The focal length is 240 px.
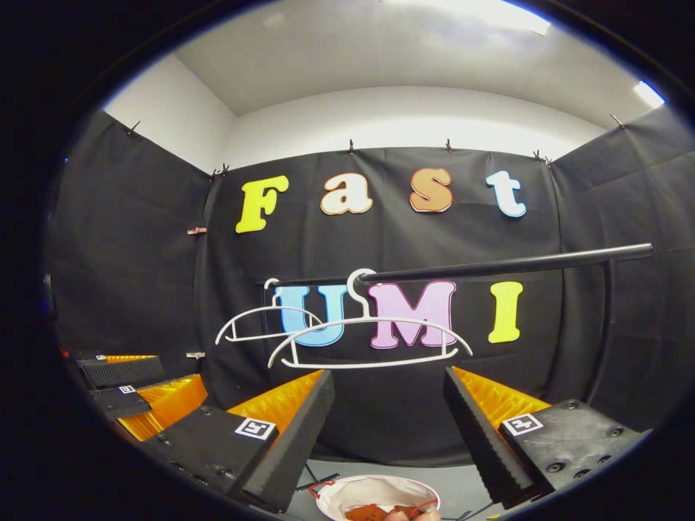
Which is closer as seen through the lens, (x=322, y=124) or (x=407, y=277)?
(x=407, y=277)

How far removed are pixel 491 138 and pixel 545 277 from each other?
3.764 feet

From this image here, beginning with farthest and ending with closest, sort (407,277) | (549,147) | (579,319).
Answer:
1. (549,147)
2. (579,319)
3. (407,277)

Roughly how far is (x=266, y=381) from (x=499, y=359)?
3.549 ft

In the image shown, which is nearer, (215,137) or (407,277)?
(407,277)

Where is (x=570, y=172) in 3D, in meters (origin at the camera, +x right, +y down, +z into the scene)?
(1.208, -0.593, 0.740)

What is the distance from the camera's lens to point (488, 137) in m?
1.181

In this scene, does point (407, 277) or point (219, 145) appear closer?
point (407, 277)

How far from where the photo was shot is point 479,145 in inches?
39.66

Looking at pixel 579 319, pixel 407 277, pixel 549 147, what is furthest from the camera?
pixel 549 147

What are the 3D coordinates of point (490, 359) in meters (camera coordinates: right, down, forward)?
(0.597, 0.492, 0.770)

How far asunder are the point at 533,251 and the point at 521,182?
1.433 ft

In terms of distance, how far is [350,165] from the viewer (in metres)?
1.047

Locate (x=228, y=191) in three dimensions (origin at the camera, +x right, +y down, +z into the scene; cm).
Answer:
(-66.7, -42.3, 110.2)

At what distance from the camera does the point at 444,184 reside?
3.133 feet

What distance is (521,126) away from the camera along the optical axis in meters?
1.172

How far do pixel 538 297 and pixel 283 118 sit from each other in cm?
202.9

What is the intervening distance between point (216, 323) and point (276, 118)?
61.87 inches

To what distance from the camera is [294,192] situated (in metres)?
1.053

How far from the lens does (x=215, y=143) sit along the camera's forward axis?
1255 mm

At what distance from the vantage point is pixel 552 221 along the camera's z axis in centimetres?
82.9

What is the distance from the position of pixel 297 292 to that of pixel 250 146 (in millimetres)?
1190

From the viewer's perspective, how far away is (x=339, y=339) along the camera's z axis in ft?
2.961
